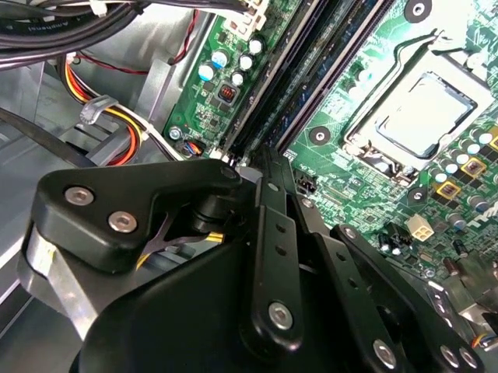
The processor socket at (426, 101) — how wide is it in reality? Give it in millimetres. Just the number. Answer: 52
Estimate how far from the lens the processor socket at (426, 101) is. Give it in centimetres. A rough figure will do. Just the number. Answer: 16
